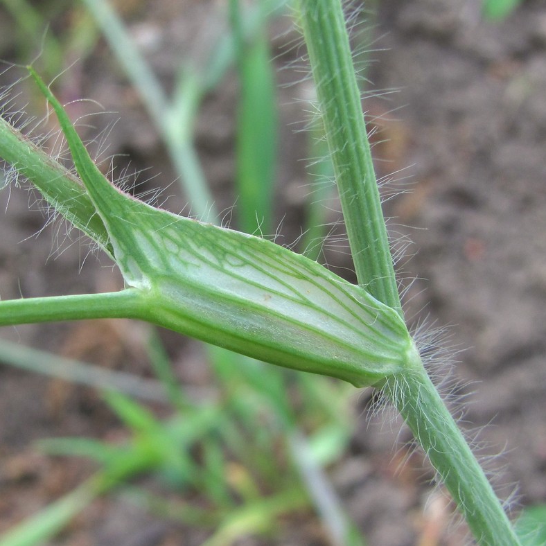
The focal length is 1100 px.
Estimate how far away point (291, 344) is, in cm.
5.7
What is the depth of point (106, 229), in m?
0.058
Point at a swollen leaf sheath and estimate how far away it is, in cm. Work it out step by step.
Location: (245, 288)
Endpoints: (34, 77), (416, 366)
Size in pixels = sqrt((416 - 34)**2 + (366 - 77)**2) = 479 px
Real size ~ 2.5 cm
Depth = focal length * real size / size in pixels = 1100 * 2.5 / 479 = 5.7 cm
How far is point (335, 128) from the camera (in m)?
0.058
